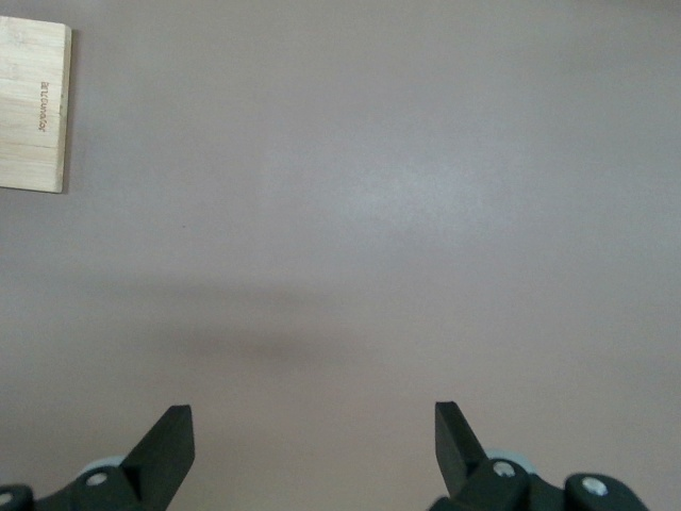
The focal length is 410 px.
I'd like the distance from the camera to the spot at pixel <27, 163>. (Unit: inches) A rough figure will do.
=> 23 inches
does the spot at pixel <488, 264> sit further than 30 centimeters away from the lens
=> Yes
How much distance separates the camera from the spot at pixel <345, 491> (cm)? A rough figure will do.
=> 65 centimeters
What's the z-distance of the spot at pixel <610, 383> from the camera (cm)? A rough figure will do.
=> 64 centimeters
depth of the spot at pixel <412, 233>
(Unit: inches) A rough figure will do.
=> 24 inches
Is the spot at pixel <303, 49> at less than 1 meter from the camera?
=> Yes
